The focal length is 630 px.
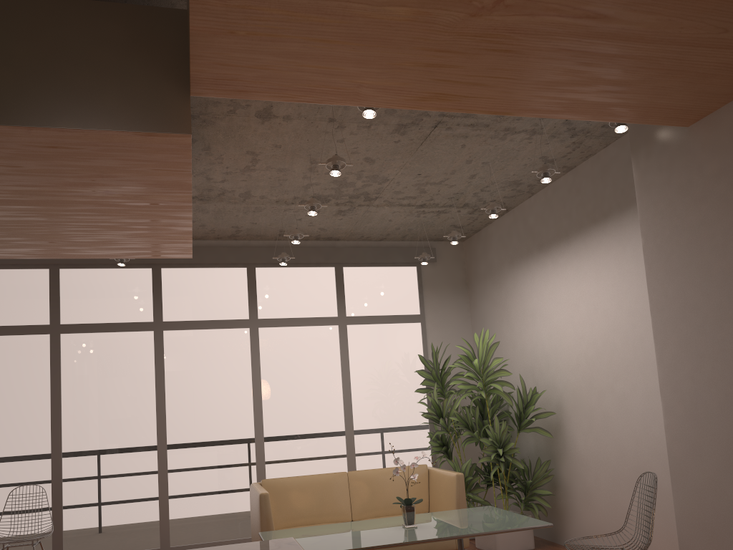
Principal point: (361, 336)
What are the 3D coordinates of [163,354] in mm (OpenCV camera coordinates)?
(-2129, 198, 6780)

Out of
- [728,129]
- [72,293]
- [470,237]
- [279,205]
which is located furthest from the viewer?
[470,237]

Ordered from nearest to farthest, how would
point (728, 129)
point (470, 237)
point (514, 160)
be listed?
point (728, 129)
point (514, 160)
point (470, 237)

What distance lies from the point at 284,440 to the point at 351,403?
87cm

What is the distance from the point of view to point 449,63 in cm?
260

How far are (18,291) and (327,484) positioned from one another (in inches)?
148

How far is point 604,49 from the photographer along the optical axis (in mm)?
2571

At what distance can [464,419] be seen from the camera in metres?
6.08

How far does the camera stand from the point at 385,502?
5894mm

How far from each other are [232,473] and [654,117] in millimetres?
5282

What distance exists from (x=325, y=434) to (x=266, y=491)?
6.66 feet

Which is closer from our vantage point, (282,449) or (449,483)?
(449,483)

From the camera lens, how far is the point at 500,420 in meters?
6.44

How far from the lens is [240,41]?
7.73ft

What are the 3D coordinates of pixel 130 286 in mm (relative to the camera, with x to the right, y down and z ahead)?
(-2485, -533, 6790)

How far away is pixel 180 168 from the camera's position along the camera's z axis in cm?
306

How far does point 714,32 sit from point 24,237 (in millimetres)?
3853

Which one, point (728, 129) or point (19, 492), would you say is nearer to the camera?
point (728, 129)

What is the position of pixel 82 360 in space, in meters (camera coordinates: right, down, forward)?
(-2.91, 0.25, 6.57)

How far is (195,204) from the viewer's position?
19.3ft

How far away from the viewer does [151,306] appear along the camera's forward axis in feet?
22.4

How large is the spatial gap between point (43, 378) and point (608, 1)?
20.1 ft

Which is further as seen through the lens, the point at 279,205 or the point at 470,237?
the point at 470,237
